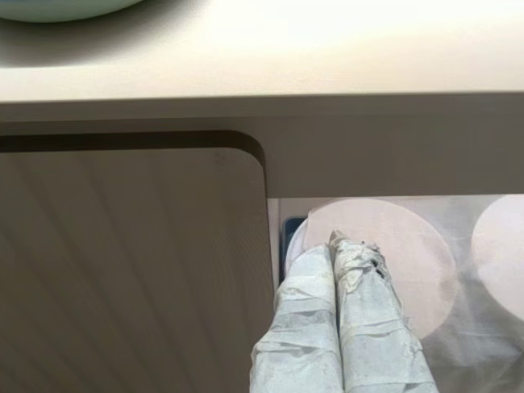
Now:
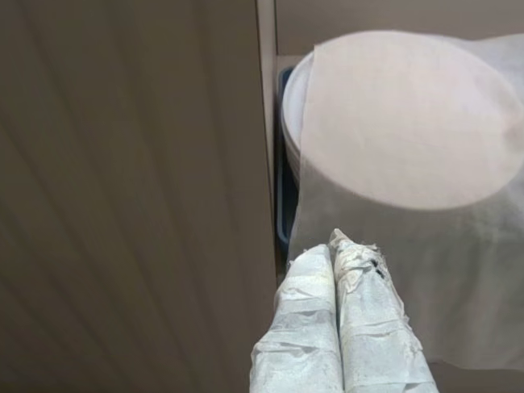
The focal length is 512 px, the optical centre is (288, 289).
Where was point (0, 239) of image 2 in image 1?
[102, 371]
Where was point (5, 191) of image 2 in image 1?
[114, 352]
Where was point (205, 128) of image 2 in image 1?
[243, 331]
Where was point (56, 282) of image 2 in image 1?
[132, 390]
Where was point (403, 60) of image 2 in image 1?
[372, 224]
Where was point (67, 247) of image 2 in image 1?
[145, 375]
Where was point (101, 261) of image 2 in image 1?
[165, 381]
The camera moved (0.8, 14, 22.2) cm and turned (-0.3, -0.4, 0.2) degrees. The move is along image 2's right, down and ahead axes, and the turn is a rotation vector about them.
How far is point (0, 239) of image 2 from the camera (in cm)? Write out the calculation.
In image 1: (102, 371)
Lens distortion: small
Corrected for the turn = (102, 371) rotated by (0.3, 0.4, -0.2) degrees = (106, 369)
Parallax in y = 369 − 239 = 130 px
Pixels from centre = 369 − 289 = 80 px
Depth = (focal length × move down − pixels from centre × move ahead) / parallax = (512 × 14 − 80 × 22.2) / 130 = (7168 − 1776) / 130 = 5392 / 130 = 41.5 cm
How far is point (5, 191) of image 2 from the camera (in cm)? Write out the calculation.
In image 1: (114, 352)
Lens distortion: small
Corrected for the turn = (114, 352) rotated by (0.3, 0.4, -0.2) degrees = (118, 350)
Parallax in y = 350 − 191 = 159 px
Pixels from centre = 350 − 289 = 61 px
Depth = (focal length × move down − pixels from centre × move ahead) / parallax = (512 × 14 − 61 × 22.2) / 159 = (7168 − 1354.2) / 159 = 5813.8 / 159 = 36.6 cm
